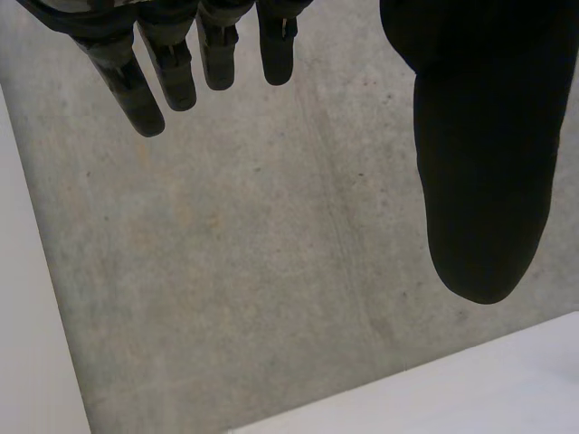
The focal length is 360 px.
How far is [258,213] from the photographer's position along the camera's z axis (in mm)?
727

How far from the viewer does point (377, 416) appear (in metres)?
0.61

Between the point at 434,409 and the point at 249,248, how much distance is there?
435 mm

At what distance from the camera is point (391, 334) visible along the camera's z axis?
75.1cm

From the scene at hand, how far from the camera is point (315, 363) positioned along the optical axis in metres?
0.73

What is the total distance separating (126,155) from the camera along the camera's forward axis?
0.70 m

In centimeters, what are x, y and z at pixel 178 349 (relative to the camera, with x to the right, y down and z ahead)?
(-22.0, 25.5, 69.6)

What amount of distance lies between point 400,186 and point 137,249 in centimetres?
55.9

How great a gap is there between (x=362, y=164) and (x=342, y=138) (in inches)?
2.70

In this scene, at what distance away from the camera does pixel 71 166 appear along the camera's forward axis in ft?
2.25

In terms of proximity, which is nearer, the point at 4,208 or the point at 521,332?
the point at 4,208

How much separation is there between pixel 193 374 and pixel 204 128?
49.3cm

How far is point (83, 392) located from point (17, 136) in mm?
509

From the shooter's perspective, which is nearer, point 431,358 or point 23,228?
point 23,228

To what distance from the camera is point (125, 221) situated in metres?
0.69

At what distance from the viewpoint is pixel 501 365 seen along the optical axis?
2.183ft

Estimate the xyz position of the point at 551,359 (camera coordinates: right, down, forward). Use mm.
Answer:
(480, 257, 647)

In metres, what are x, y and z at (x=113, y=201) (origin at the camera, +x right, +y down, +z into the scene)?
(-0.347, -0.037, 0.694)

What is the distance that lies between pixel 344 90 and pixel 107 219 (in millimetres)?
553

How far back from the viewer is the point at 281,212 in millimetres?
733
